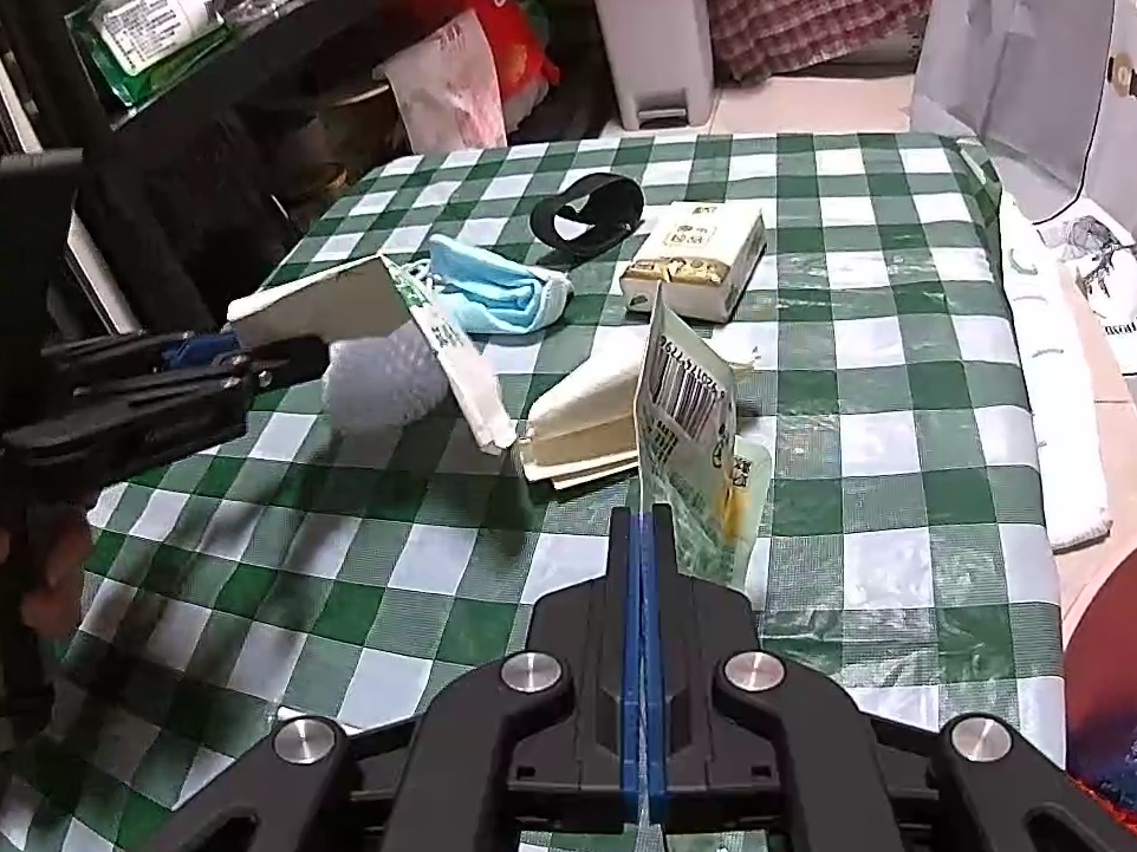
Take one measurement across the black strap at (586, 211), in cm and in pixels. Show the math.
True size ≈ 4.3 cm
Edges: (571, 184), (608, 248)
Size in pixels = √((608 - 571)² + (248 - 184)²) = 74 px
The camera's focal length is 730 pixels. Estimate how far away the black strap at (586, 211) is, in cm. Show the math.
Depth = focal length × true size / size in pixels = 730 × 4.3 / 74 = 42.4 cm
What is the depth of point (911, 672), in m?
0.20
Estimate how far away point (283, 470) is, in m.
0.32
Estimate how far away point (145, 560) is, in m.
0.29
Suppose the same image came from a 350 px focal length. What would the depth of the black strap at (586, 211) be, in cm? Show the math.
Depth = focal length × true size / size in pixels = 350 × 4.3 / 74 = 20.3 cm
